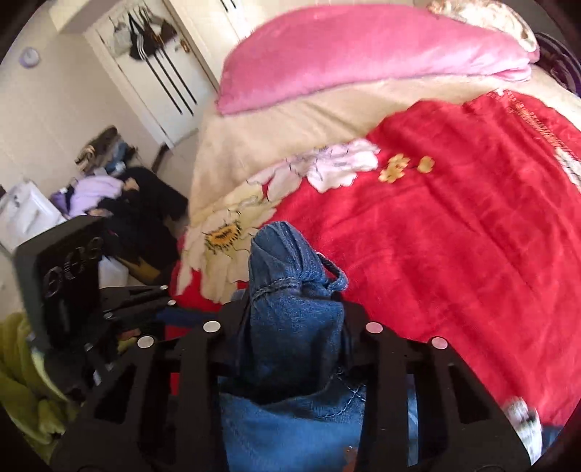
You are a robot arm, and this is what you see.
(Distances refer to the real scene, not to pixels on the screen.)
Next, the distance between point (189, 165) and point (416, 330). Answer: Approximately 80.4 inches
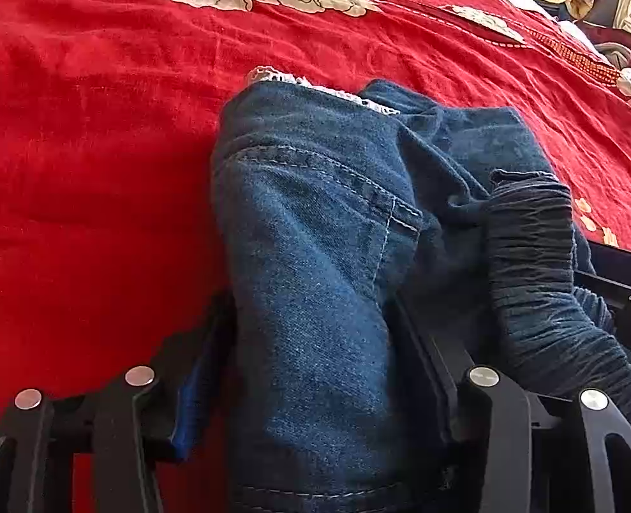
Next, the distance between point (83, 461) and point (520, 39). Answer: Approximately 21.1 inches
